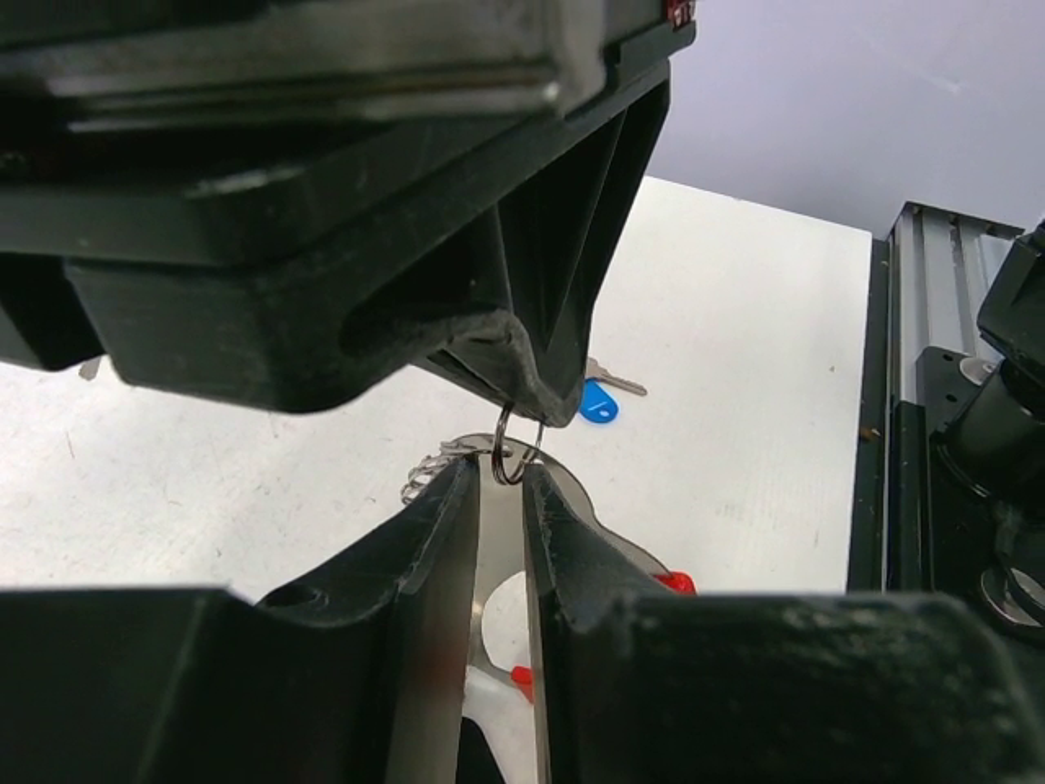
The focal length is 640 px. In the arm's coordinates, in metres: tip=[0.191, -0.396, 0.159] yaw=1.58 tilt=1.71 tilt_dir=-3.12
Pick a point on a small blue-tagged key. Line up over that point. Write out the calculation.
Small blue-tagged key: pixel (600, 409)
Going straight down, the gripper lands at: (497, 473)
Gap right in the image ~ 0.058 m
Gap up in the image ~ 0.166 m
Image right, in the arm's axes = (cos(yaw), sin(yaw)) = (cos(1.58), sin(1.58)) = (-0.009, 1.000)
Image up, in the arm's axes = (-sin(yaw), cos(yaw)) = (-1.000, -0.009)
Move = gap right * image right + gap up * image up = 0.058 * (-0.009, 1.000) + 0.166 * (-1.000, -0.009) = (-0.167, 0.057) m
Goal = tip + move = (0.191, -0.396) + (-0.167, 0.057) = (0.024, -0.339) m
Length of the move = sqrt((-0.167)**2 + 0.057**2) = 0.176 m
Already lined up (within 0.02 m)? 0.176 >= 0.02, so no
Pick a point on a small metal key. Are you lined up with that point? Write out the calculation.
Small metal key: pixel (637, 391)
Going straight down, the gripper lands at: (497, 473)
Gap right in the image ~ 0.081 m
Gap up in the image ~ 0.183 m
Image right, in the arm's axes = (cos(yaw), sin(yaw)) = (cos(1.58), sin(1.58)) = (-0.009, 1.000)
Image up, in the arm's axes = (-sin(yaw), cos(yaw)) = (-1.000, -0.009)
Move = gap right * image right + gap up * image up = 0.081 * (-0.009, 1.000) + 0.183 * (-1.000, -0.009) = (-0.184, 0.079) m
Goal = tip + move = (0.191, -0.396) + (-0.184, 0.079) = (0.007, -0.317) m
Length of the move = sqrt((-0.184)**2 + 0.079**2) = 0.200 m
Lined up (within 0.02 m)? 0.200 >= 0.02, so no
